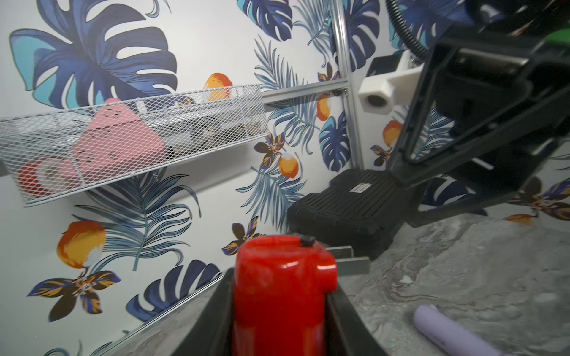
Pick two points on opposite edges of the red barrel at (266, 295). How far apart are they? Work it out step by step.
Actual size ≈ 3.2 cm
Edge pixels: (233, 295), (324, 297)
Size in pixels = √((324 − 233)² + (297 − 295)²) = 91 px
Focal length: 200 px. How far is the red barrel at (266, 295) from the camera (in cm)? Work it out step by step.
Distance = focal length × actual size ÷ size in pixels = 200 × 3.2 ÷ 91 = 7.0 cm
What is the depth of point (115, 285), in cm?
42.8
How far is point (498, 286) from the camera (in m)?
0.33
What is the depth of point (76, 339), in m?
0.41
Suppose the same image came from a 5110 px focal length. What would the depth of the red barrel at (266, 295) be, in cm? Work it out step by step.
Distance = focal length × actual size ÷ size in pixels = 5110 × 3.2 ÷ 91 = 179.7 cm
